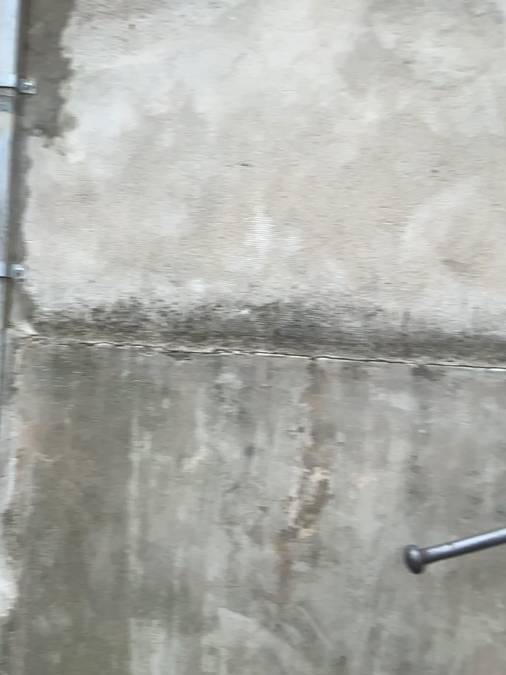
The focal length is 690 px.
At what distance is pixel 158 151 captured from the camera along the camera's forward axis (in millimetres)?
1475

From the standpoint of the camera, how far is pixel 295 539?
1461mm

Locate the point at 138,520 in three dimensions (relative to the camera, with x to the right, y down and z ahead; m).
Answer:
(-0.24, 0.39, 1.46)

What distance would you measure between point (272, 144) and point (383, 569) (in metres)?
0.93

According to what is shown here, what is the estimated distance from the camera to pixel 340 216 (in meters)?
1.48

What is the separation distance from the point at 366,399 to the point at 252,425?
0.24 metres

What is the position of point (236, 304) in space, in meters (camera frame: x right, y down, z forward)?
(-0.04, -0.07, 1.47)

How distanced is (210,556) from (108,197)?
0.79m

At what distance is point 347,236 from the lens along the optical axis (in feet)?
4.85

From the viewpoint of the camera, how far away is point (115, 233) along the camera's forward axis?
1.48 metres

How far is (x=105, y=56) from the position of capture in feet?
4.82

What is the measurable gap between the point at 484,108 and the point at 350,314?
0.52 m

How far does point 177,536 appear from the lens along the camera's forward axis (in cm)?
146

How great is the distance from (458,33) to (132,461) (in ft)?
3.72

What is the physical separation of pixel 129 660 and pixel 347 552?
1.70 feet

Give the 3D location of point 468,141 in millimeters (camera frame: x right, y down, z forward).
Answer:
(457, -416, 1480)

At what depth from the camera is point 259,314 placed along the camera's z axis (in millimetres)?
1469

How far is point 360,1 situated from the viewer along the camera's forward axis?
4.81 feet
